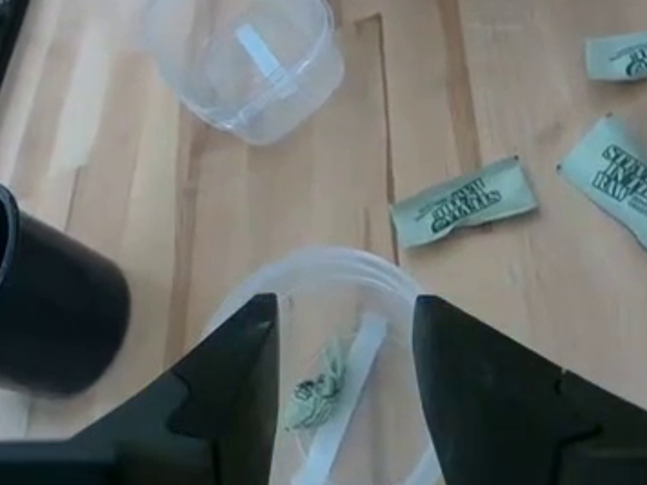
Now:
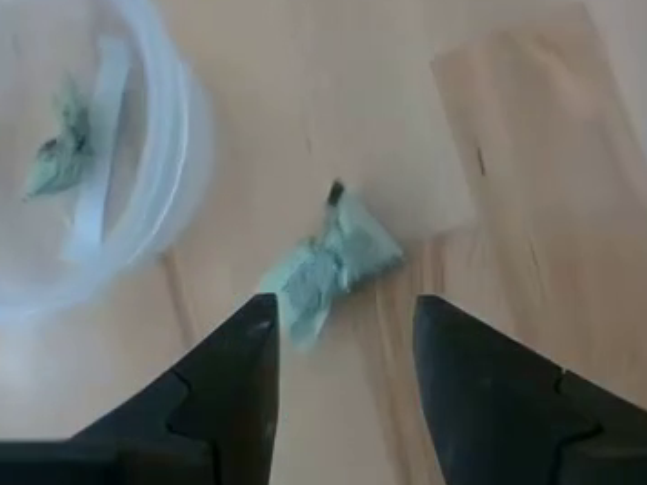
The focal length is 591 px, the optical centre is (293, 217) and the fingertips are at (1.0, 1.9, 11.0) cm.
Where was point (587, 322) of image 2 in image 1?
out of view
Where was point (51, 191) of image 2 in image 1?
[301, 427]
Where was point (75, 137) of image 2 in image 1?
[332, 387]
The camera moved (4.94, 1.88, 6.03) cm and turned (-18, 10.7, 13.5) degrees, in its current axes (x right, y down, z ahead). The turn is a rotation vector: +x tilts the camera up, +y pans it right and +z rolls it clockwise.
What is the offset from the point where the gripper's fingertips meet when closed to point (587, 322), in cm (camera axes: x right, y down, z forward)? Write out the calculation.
In image 1: out of view, so can't triangulate
Depth by eye: about 15.1 cm
Right of the camera = (x - centre x) * depth / focal length = (587 - 293) * 15.1 / 591 = 7.5 cm
Down from the camera = (y - centre y) * depth / focal length = (322 - 217) * 15.1 / 591 = 2.7 cm
Offset = (right, down, depth) - fingertips = (7.5, 2.7, 15.1) - (1.0, 1.9, 11.0) = (6.5, 0.8, 4.1) cm
If I closed now, would that point be between the fingertips? no
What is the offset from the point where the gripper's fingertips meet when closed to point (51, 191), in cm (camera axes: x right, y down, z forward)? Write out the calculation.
In image 1: (301, 427)
Lens distortion: small
Corrected for the turn = (301, 427) rotated by (18, -10.7, -13.5) degrees = (218, 241)
Disparity in x = 218 - 51 = 167 px
Pixels from centre = 218 - 293 = -75 px
Depth = (focal length * move right - pixels from centre * move ahead) / disparity = (591 * 4.94 - (-75) * 6.03) / 167 = (2919.54 - (-452.25)) / 167 = 3371.79 / 167 = 20.2 cm
Right of the camera = (x - centre x) * depth / focal length = (51 - 293) * 20.2 / 591 = -8.3 cm
Down from the camera = (y - centre y) * depth / focal length = (191 - 217) * 20.2 / 591 = -0.9 cm
Offset = (right, down, depth) - fingertips = (-8.3, -0.9, 20.2) - (1.0, 1.9, 11.0) = (-9.3, -2.8, 9.2) cm
If I closed now, would that point be between the fingertips? no
